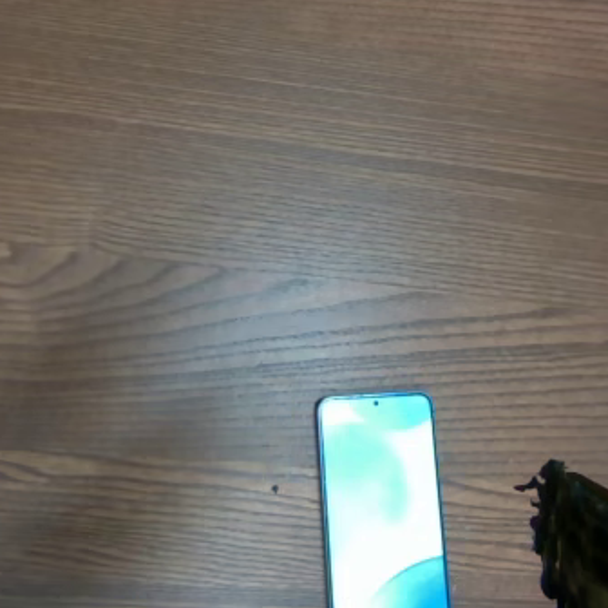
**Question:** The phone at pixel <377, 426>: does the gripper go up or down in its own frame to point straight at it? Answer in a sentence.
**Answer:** Move down.

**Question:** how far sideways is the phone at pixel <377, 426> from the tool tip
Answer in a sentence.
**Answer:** I'd say 7.2 cm to the right.

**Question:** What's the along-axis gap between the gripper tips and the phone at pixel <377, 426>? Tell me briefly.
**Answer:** About 22.3 cm.

